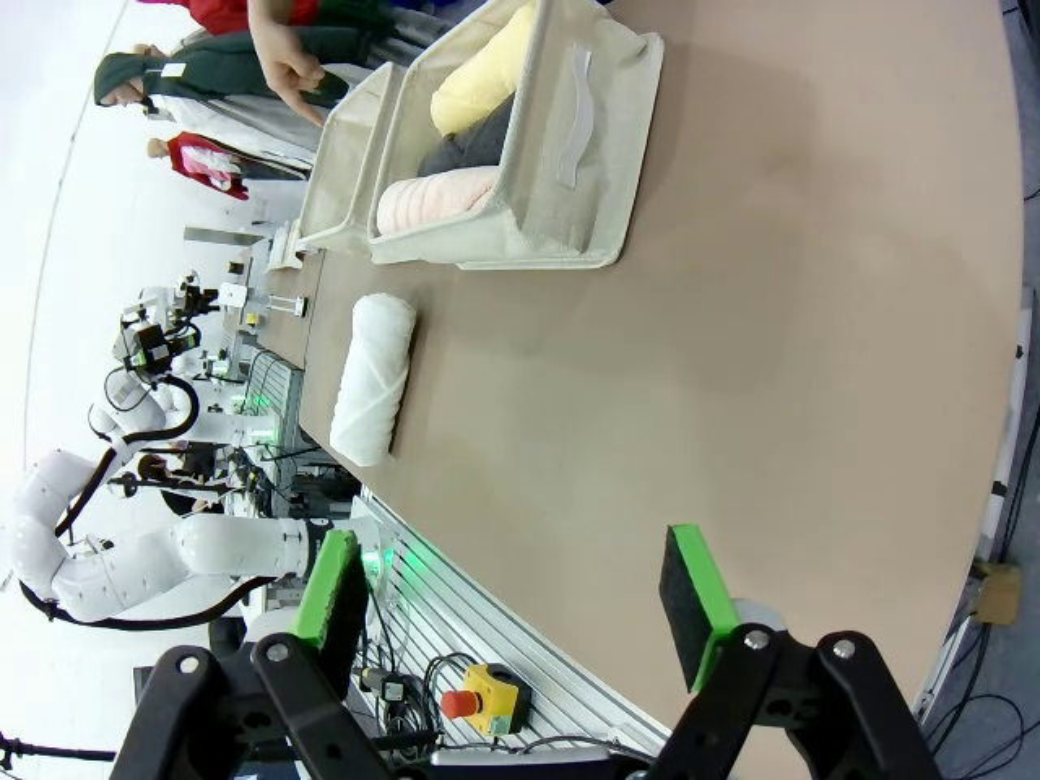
Q: 19 cm: is the white towel at (x=376, y=379) wider than that?
A: No
Q: how long is the white towel at (x=376, y=379) actually, not in the image
A: Based on the photo, the length of the white towel at (x=376, y=379) is estimated at 22.2 cm.
Q: Who is nearer to the camera, the white towel at (x=376, y=379) or the dark grey towel at (x=457, y=155)?
A: For the white towel at (x=376, y=379) versus the dark grey towel at (x=457, y=155), closer to the camera is the dark grey towel.
Q: For this image, determine the depth of the cream-pink towel at (x=436, y=199).
A: Measured from the camera, the cream-pink towel at (x=436, y=199) is 49.7 cm away.
